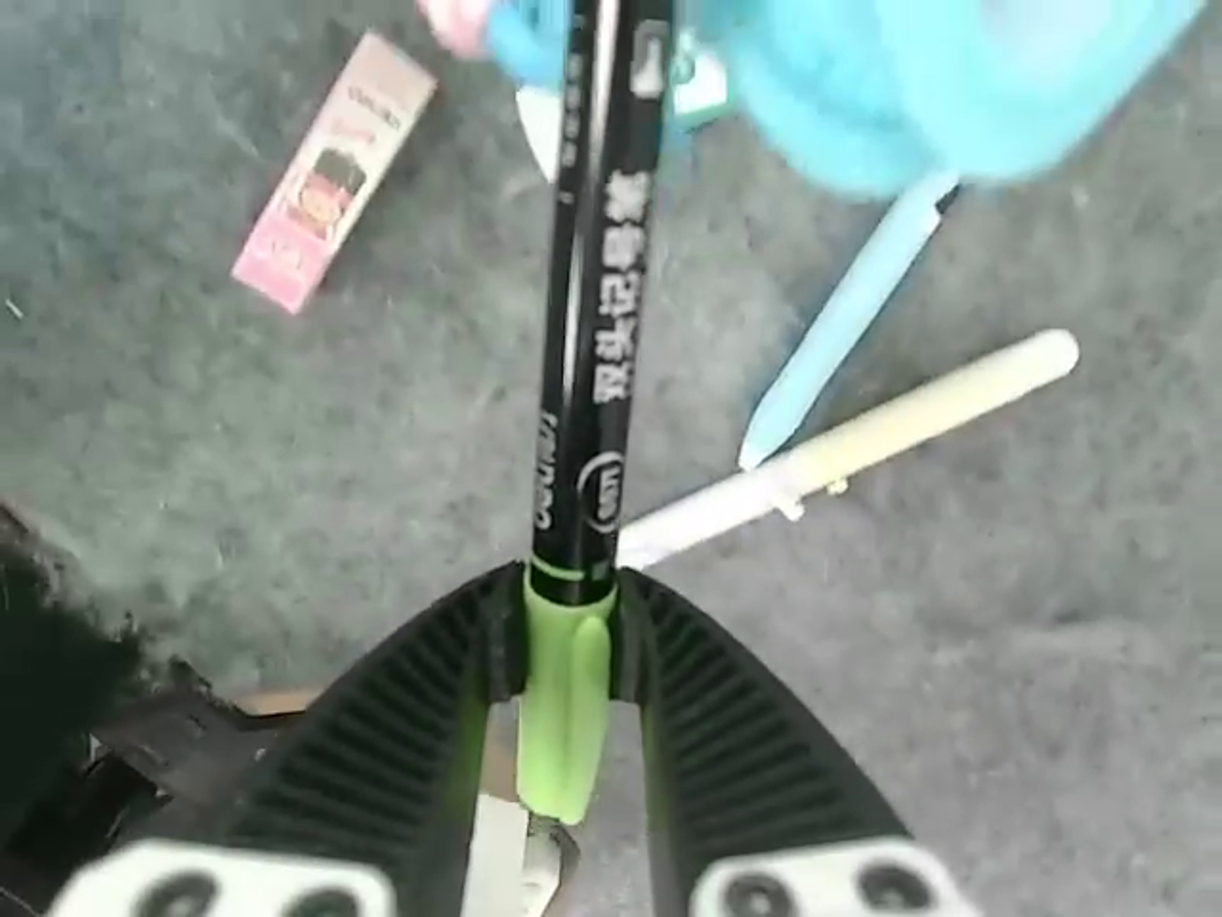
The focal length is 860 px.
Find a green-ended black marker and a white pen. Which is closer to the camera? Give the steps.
Green-ended black marker: pixel (585, 344), depth ≈ 10.5 cm
White pen: pixel (898, 421), depth ≈ 21.5 cm
Comparison: 10.5 < 21.5
Closer to the camera: green-ended black marker
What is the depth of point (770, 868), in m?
0.077
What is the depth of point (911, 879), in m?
0.076
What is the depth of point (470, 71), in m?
0.186
